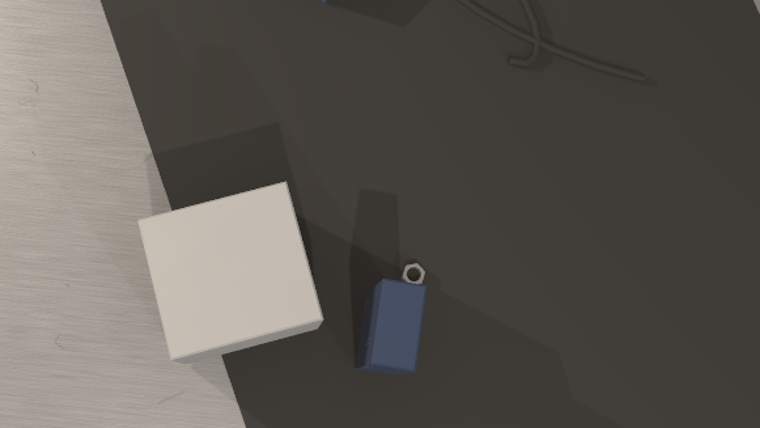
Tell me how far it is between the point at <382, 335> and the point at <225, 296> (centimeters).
about 6.8 centimetres
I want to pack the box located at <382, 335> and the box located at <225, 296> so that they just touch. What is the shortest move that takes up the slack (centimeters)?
about 2.0 centimetres
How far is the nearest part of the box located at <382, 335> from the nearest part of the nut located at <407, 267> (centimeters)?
about 0.9 centimetres
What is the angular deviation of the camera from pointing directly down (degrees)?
about 10 deg
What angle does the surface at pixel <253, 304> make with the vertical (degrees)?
about 90 deg
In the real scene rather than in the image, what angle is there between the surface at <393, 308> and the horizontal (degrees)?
about 0 deg
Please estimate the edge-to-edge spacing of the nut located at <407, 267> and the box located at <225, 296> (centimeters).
about 4.6 centimetres
